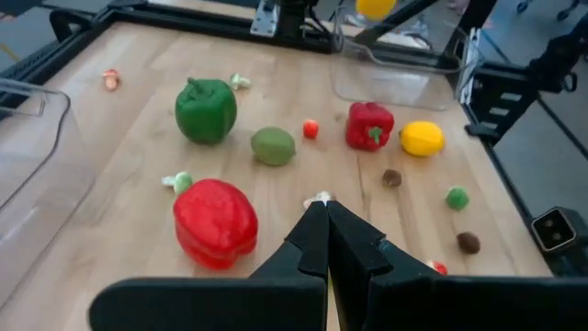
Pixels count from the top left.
distance camera to the green pepper located at (205,101) = 37 centimeters
the red pepper located at (213,210) physical width = 7 centimeters
width of the green pepper located at (205,101) = 8 centimeters
